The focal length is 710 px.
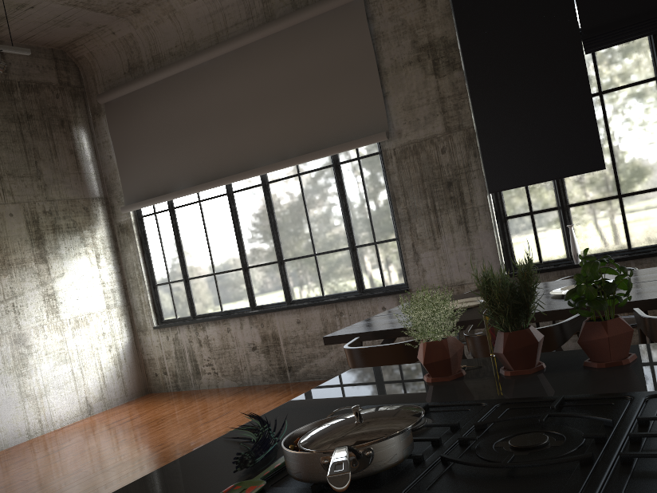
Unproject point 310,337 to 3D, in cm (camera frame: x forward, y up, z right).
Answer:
(905, -116, -23)

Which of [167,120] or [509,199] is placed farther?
[167,120]

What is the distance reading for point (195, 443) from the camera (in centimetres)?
706

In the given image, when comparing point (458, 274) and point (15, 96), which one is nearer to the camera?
point (458, 274)

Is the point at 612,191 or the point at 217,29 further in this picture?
the point at 217,29

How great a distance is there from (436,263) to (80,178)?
18.1ft

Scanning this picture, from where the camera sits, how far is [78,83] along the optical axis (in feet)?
34.9

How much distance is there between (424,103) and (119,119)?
4.79 metres

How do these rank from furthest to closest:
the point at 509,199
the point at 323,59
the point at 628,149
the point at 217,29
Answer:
the point at 217,29 > the point at 323,59 > the point at 509,199 > the point at 628,149

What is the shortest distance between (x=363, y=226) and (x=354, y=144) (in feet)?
3.33

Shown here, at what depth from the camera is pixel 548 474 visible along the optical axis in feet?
3.89

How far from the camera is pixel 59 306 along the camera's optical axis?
9.70 meters

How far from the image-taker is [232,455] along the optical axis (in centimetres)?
171

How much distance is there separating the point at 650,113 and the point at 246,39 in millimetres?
4784

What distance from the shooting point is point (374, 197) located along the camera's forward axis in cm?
846

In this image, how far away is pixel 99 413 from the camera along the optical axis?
32.4 ft

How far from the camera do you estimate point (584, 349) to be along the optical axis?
1.87 meters

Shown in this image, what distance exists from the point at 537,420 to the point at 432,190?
657 cm

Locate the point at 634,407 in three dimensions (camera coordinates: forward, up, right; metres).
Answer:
(1.43, -0.33, 0.62)

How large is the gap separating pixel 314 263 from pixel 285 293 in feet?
1.96

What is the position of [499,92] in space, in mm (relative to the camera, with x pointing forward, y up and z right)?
(7450, 1613, 1799)

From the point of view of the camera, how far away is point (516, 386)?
181cm

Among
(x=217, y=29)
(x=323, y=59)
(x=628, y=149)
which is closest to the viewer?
(x=628, y=149)
